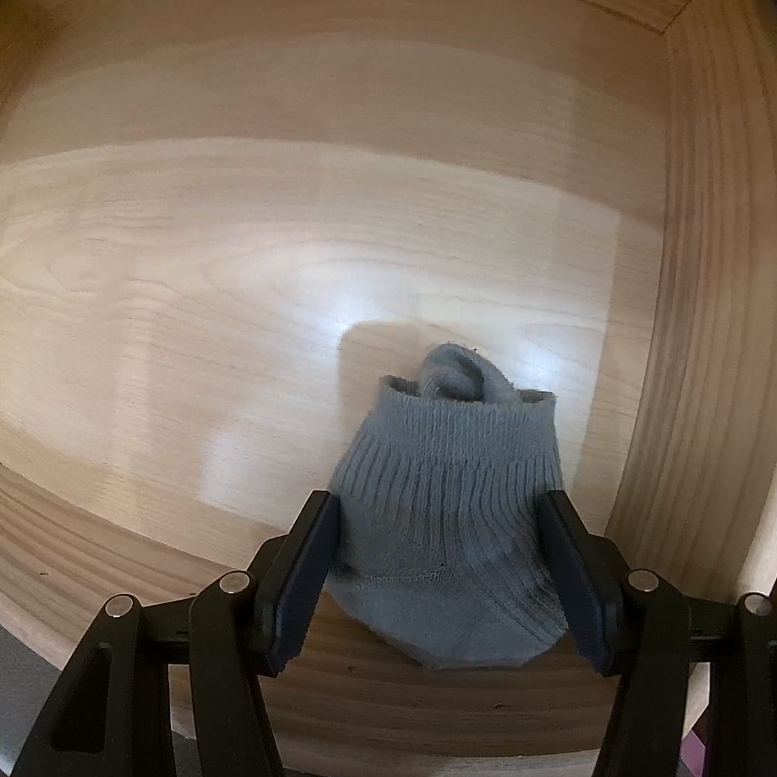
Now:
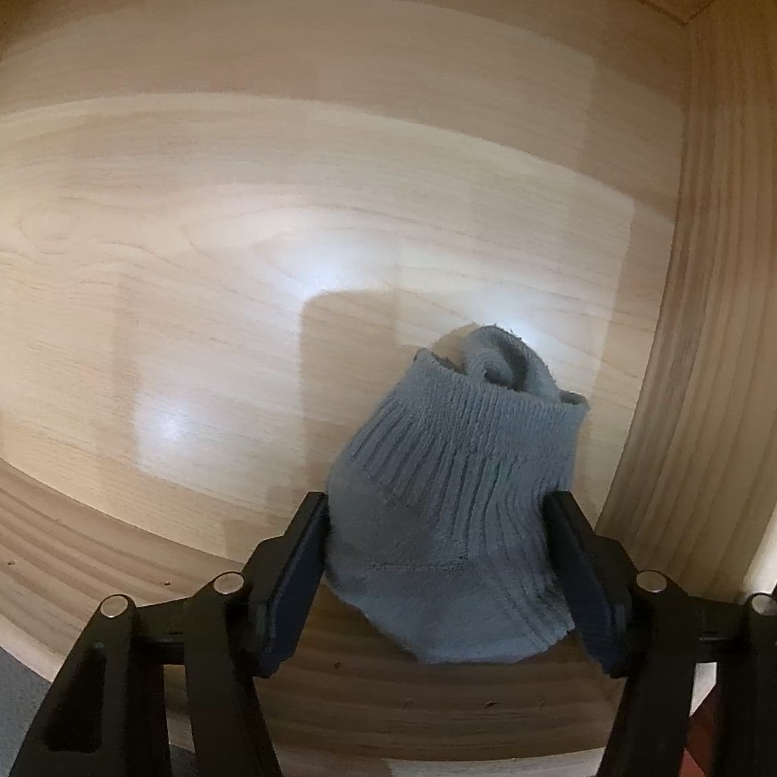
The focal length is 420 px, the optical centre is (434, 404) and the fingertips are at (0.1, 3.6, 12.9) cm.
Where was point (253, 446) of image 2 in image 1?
[272, 466]
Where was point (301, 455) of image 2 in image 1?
[316, 474]
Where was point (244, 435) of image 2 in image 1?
[264, 455]
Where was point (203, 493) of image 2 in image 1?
[227, 511]
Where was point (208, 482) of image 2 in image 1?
[231, 500]
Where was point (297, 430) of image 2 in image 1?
[312, 451]
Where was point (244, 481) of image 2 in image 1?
[264, 499]
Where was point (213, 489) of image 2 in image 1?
[232, 505]
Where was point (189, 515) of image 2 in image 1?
[215, 534]
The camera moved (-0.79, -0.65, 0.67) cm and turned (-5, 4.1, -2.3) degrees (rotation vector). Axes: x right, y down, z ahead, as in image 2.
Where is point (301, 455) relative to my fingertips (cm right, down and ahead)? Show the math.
Same point in image 1: (316, 474)
Lens distortion: small
Without the rotation = (316, 474) rotated by (5, -4.1, 2.3) degrees = (282, 433)
Shift in y = 433 − 455 = -22 px
Pixels from centre = 433 − 404 = 29 px
Depth = (focal length × move down − pixels from centre × move ahead) ÷ shift = (420 × (-0.65) − 29 × 0.67) ÷ (-22) = (-273 − 19.43) ÷ (-22) = -292.43 ÷ (-22) = 13.3 cm
Right of the camera ≈ -4.4 cm
Down from the camera ≈ 1.7 cm
From the fingertips = (right, down, depth) − fingertips = (-4.4, 1.7, 13.3) − (0.1, 3.6, 12.9) = (-4.5, -1.9, 0.4) cm
Is that point where the fingertips would close? maybe
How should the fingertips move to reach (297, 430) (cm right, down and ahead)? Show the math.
Same point in image 1: (312, 451)
Lens distortion: small
Without the rotation = (312, 451) rotated by (5, -4.1, 2.3) degrees = (278, 409)
Shift in y = 409 − 430 = -21 px
Pixels from centre = 409 − 404 = 5 px
Depth = (focal length × move down − pixels from centre × move ahead) ÷ shift = (420 × (-0.65) − 5 × 0.67) ÷ (-21) = (-273 − 3.35) ÷ (-21) = -276.35 ÷ (-21) = 13.2 cm
Right of the camera ≈ -4.4 cm
Down from the camera ≈ 0.9 cm
From the fingertips = (right, down, depth) − fingertips = (-4.4, 0.9, 13.2) − (0.1, 3.6, 12.9) = (-4.5, -2.7, 0.3) cm
Is that point where the fingertips would close? no
